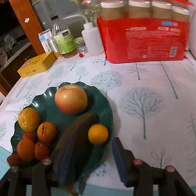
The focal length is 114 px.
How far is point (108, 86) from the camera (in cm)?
27.9
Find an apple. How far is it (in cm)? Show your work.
Location: (71, 99)
Edges: (55, 103), (87, 95)
Apparent size = √((87 - 55)² + (103 - 95)²) = 33 px
True size ≈ 6.4 cm
Depth = focal length × true size / apparent size = 114 × 6.4 / 33 = 22.1 cm
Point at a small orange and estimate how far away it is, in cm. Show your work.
Location: (98, 134)
Edges: (98, 123), (98, 145)
Apparent size = 145 - 123 = 22 px
True size ≈ 3.4 cm
Depth = focal length × true size / apparent size = 114 × 3.4 / 22 = 17.6 cm
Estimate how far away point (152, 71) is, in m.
0.274
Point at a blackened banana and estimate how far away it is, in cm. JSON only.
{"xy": [76, 131], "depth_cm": 16.8}
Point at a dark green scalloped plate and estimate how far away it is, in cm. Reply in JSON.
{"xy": [102, 101], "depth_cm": 22.4}
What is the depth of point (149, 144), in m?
0.172
